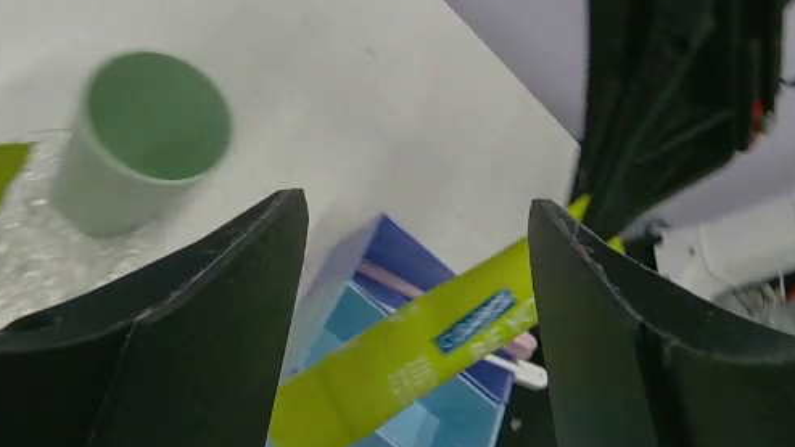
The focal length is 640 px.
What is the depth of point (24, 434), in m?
0.055
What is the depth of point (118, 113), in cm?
40.7
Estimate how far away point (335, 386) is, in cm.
20.0
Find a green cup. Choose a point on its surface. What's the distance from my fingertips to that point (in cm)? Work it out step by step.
Where the fingertips would meet: pixel (414, 208), depth ≈ 14.9 cm
Green cup: pixel (152, 129), depth ≈ 42.8 cm
Forward = object depth − fingertip depth = 42.8 − 14.9 = 27.9 cm
Right of the fingertips ≈ -18.8 cm
Down from the fingertips ≈ -2.1 cm
Straight-line distance = √(forward² + right² + down²) = √(27.9² + (-18.8)² + (-2.1)²) = 33.7 cm
